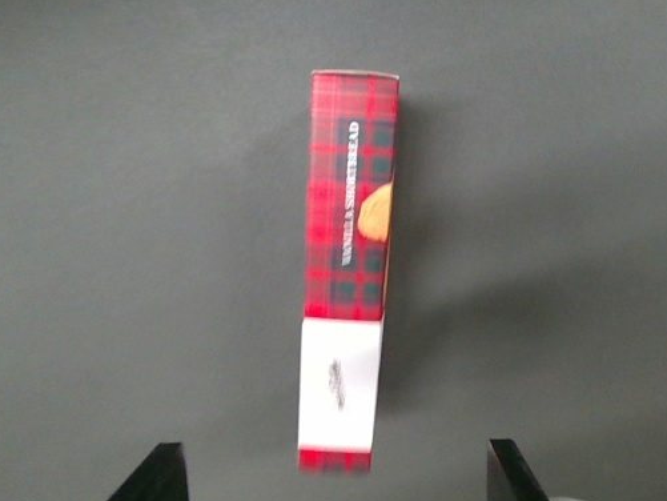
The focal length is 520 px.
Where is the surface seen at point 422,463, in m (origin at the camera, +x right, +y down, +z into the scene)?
(0.068, 0.162, 0.380)

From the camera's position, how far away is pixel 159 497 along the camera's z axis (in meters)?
0.130

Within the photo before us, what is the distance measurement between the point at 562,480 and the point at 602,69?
295 millimetres

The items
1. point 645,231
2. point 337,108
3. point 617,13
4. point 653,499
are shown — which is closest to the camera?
point 337,108

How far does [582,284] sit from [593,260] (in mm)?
18

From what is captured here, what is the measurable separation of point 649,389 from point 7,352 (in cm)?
46.7

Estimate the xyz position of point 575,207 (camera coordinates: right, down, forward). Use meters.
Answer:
(0.161, -0.029, 0.334)

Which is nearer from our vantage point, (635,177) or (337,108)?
(337,108)

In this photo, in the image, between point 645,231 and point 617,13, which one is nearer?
point 617,13

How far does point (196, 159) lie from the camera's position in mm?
347

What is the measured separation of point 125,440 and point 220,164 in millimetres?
222

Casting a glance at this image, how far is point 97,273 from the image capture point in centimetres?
36.8

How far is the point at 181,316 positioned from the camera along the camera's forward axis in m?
0.370

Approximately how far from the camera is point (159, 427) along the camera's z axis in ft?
1.279

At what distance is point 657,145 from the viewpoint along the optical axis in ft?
1.055

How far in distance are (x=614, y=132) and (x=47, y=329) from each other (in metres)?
0.410

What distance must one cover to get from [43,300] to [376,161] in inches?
10.65

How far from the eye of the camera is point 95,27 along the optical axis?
1.100ft

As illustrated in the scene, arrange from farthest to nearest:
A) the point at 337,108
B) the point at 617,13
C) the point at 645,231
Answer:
the point at 645,231, the point at 617,13, the point at 337,108

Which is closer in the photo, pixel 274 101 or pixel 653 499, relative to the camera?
pixel 274 101

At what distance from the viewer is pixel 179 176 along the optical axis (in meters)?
0.350

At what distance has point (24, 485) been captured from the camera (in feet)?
1.341

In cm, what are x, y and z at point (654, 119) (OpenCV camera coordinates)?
(20.5, -8.4, 31.8)
